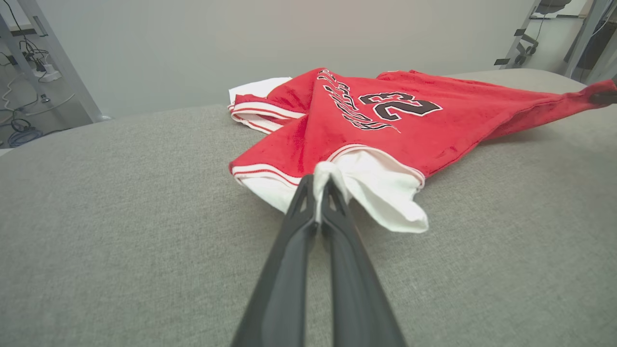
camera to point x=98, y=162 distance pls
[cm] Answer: The depth of point x=98, y=162 is 24.9 cm.
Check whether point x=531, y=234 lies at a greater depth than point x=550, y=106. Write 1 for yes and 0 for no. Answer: 0
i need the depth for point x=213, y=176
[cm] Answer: Along the camera's viewing axis, point x=213, y=176 is 23.0 cm out.
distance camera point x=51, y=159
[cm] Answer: Point x=51, y=159 appears at a camera distance of 25.9 cm.
